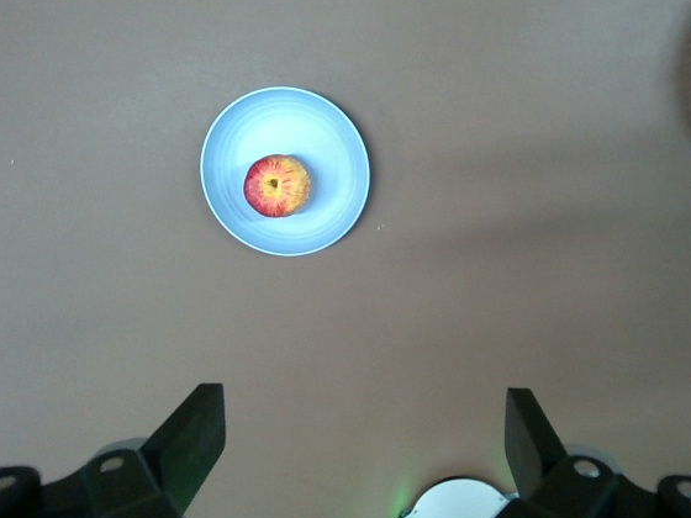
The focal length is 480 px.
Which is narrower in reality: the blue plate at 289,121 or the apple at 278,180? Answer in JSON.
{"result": "apple"}

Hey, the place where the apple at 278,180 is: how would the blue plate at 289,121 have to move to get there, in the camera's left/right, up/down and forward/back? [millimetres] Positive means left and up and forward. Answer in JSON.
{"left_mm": 2, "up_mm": -75, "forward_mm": -43}

